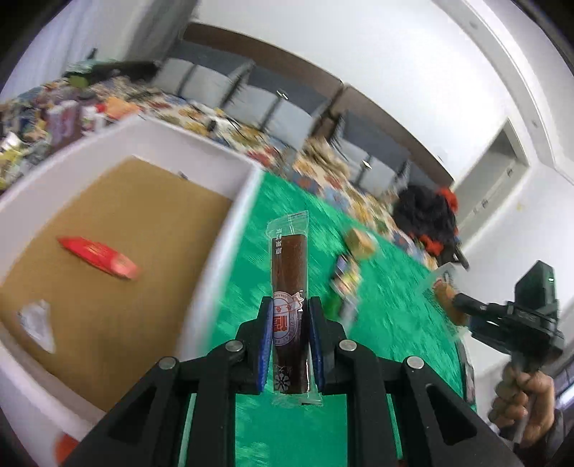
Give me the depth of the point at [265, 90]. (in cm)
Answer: 108.3 cm.
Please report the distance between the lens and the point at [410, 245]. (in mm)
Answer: 1235 mm.
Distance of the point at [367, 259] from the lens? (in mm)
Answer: 629 mm.
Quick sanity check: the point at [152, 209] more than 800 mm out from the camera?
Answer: No.
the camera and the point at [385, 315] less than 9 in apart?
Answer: No.
